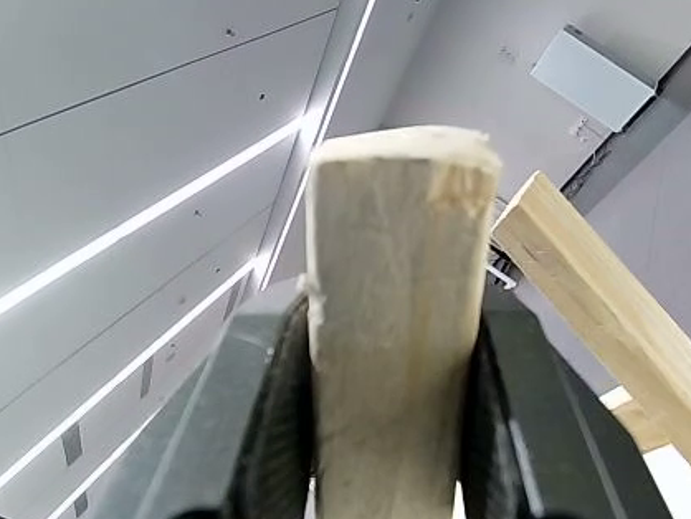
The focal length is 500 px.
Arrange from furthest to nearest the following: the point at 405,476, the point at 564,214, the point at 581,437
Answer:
the point at 564,214, the point at 405,476, the point at 581,437

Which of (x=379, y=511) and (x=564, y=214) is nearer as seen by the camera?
(x=379, y=511)

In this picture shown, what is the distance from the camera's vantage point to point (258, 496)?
58 millimetres

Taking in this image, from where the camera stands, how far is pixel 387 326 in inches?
2.73

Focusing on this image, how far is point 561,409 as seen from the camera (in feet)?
0.194

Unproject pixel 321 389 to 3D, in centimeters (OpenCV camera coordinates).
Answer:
(-0.3, 1.9, 7.4)

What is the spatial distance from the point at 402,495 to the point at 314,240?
43 mm

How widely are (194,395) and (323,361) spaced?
0.018 m

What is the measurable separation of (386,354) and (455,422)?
1.5 cm

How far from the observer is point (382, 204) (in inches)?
2.54

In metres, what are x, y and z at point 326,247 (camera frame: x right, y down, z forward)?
(-0.002, -0.002, 0.067)

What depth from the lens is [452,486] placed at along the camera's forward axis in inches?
3.08

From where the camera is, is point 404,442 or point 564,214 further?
point 564,214

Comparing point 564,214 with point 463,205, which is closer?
point 463,205

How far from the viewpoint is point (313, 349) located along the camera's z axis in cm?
7.3

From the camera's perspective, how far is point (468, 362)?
7.1 cm

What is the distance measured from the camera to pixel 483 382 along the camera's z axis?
6.8 centimetres

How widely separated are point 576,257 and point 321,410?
0.142 metres

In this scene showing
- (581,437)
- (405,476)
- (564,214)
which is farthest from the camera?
(564,214)

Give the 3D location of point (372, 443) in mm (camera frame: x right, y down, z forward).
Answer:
(4, 28, 76)

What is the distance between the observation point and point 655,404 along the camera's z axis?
0.601ft
